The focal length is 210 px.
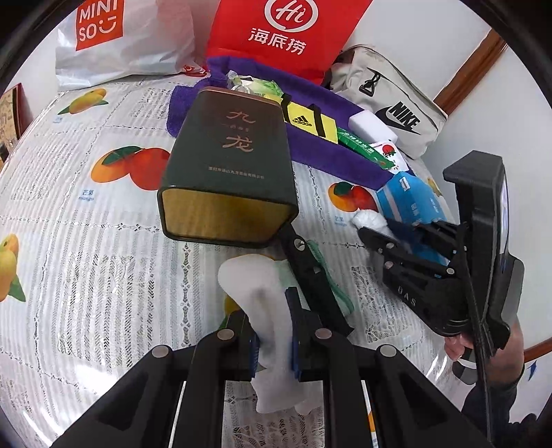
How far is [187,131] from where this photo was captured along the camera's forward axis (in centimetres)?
11.1

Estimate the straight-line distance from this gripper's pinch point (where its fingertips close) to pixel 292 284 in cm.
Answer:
2.6

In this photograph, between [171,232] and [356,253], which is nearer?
[171,232]

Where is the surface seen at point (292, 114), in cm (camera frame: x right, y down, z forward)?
(2.5, -16.0, 23.7)

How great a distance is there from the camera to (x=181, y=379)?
0.203 feet

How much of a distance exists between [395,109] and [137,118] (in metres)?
0.472

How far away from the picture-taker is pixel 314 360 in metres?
0.068

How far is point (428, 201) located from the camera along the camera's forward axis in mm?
211

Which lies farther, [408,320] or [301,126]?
[301,126]

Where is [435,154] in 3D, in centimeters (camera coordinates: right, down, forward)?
(58.2, -30.2, 54.5)

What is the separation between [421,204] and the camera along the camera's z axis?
204mm

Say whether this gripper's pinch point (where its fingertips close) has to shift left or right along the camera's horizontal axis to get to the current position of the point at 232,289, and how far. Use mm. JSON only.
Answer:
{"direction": "left", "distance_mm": 19}

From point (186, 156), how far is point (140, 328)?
0.357 ft

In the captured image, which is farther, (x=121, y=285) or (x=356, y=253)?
(x=356, y=253)

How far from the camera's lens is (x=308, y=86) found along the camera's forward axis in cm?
31.1

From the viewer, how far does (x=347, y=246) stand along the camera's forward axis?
0.669 ft

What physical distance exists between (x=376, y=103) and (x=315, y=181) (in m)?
0.298

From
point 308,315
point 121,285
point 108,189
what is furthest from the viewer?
point 108,189

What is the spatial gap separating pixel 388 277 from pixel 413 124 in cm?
43.4

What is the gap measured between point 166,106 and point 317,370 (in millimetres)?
293

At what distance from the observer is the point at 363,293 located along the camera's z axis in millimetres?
185

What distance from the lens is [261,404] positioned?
8.0 cm

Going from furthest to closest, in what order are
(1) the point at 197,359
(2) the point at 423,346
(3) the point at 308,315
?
(2) the point at 423,346, (3) the point at 308,315, (1) the point at 197,359

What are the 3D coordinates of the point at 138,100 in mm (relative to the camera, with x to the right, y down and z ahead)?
(-174, -181, 189)

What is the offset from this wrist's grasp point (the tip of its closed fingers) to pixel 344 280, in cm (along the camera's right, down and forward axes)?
(6.6, 0.2, 5.4)

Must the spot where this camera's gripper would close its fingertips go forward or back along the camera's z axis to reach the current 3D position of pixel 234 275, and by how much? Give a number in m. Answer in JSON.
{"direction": "back", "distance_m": 0.031}

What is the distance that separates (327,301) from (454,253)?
0.133 m
